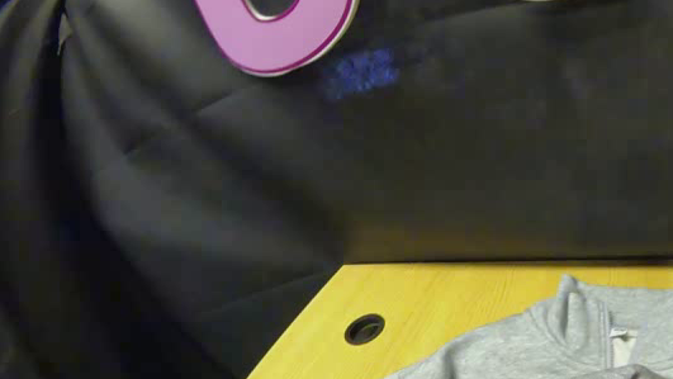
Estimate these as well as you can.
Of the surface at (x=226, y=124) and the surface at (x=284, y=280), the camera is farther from the surface at (x=284, y=280).
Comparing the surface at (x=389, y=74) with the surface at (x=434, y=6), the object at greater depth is the surface at (x=389, y=74).
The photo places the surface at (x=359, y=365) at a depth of 420 millimeters.
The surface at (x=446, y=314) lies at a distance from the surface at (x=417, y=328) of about 39 millimeters.
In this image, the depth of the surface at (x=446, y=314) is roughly 434 millimeters.
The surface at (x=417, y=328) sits 436 millimeters from the camera.
